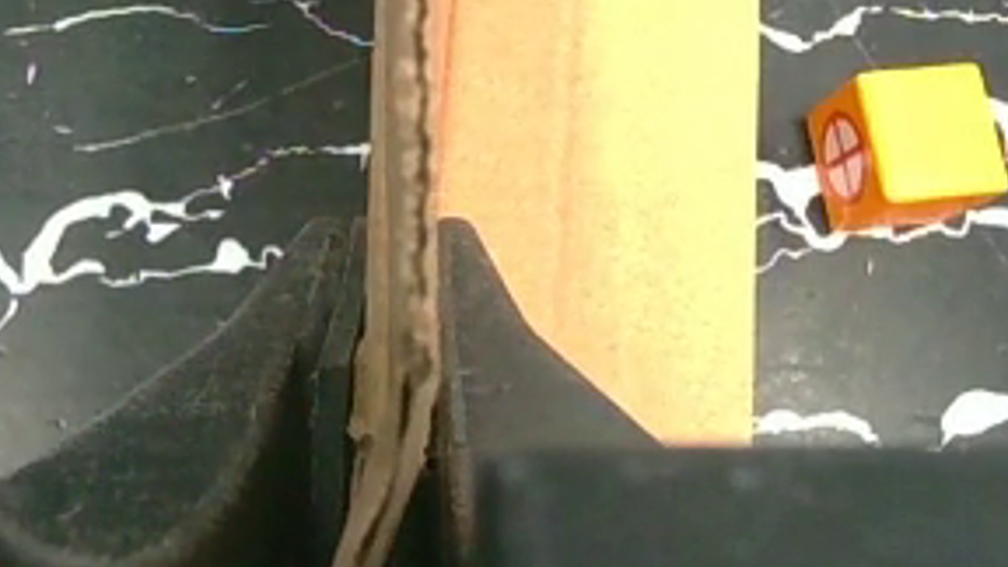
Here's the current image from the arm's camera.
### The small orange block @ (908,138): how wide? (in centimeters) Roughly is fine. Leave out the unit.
4

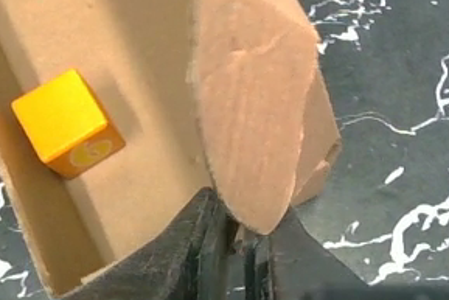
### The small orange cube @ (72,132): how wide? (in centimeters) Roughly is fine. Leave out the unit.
3

